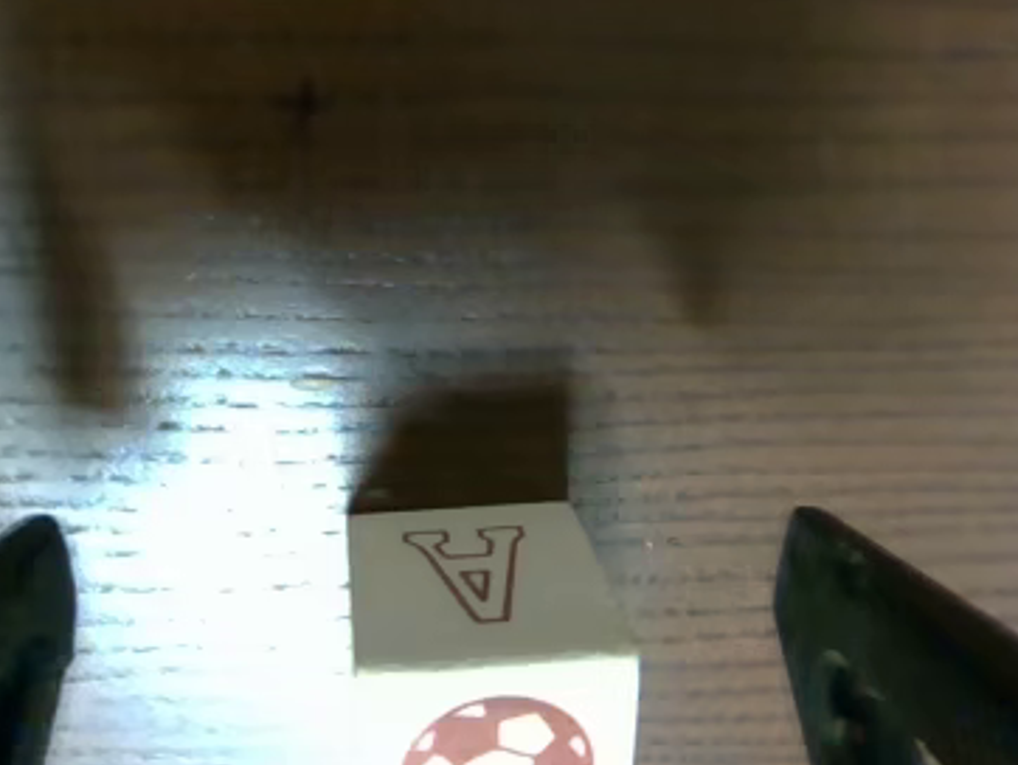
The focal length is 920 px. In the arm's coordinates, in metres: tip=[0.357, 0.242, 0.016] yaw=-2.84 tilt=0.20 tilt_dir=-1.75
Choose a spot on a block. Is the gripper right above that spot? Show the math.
Block: at (493, 645)
Spot straight below the gripper: (388, 471)
Offset right in the image ≈ 0.009 m
Offset up in the image ≈ -0.007 m
Image right, in the arm's axes = (cos(yaw), sin(yaw)) = (cos(-2.84), sin(-2.84)) = (-0.955, -0.297)
Image up, in the arm's axes = (-sin(yaw), cos(yaw)) = (0.297, -0.955)
Move = offset right × image right + offset up × image up = 0.009 × (-0.955, -0.297) + (-0.007) × (0.297, -0.955) = (-0.011, 0.004) m
Goal = tip + move = (0.357, 0.242) + (-0.011, 0.004) = (0.346, 0.246) m
Length of the move = √((-0.011)² + 0.004²) = 0.012 m
Lined up (within 0.02 m)? 0.012 < 0.02, so yes
